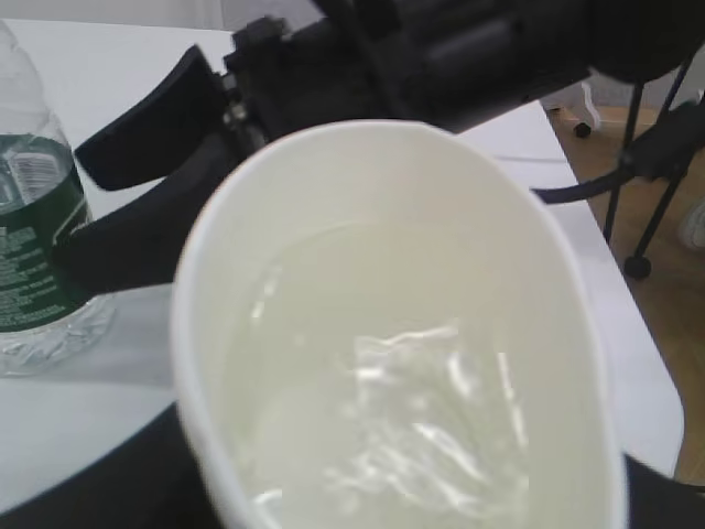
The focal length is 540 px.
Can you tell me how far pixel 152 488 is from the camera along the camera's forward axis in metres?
0.069

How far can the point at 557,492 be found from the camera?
0.068m

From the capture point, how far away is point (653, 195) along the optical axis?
1.564m

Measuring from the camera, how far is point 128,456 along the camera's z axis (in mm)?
78

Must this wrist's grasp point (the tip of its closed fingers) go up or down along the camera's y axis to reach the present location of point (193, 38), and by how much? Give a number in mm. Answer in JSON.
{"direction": "up", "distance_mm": 219}

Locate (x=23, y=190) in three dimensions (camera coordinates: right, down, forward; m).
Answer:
(-0.103, -0.018, 0.172)

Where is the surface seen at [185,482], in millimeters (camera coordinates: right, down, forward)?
(-22, 31, 71)

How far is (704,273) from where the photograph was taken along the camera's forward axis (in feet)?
4.478

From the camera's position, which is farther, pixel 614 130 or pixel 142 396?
pixel 614 130

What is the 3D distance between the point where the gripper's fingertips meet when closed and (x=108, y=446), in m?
0.132

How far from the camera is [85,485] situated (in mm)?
70

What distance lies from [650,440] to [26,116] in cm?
25.6

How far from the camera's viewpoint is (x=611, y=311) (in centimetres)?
27.2

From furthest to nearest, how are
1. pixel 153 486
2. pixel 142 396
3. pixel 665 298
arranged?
1. pixel 665 298
2. pixel 142 396
3. pixel 153 486

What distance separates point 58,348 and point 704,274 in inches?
59.59

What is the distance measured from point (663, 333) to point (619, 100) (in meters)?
0.993

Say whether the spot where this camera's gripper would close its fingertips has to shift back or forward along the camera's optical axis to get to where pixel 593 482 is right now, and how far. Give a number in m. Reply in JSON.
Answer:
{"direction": "back", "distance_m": 0.051}

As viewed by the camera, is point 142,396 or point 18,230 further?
point 142,396

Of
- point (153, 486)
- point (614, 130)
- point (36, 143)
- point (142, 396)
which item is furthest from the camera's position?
point (614, 130)

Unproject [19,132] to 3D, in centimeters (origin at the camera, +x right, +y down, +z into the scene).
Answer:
(-10.2, -3.5, 16.8)

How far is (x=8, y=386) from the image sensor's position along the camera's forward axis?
218 mm

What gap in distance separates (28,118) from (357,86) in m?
0.103

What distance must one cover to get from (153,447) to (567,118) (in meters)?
2.025

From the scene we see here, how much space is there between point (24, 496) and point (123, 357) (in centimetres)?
6.2

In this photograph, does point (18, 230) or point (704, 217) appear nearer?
point (18, 230)

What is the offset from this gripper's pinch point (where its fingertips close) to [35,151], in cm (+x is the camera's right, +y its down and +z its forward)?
(-10.3, -6.2, 5.3)

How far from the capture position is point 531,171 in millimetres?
363
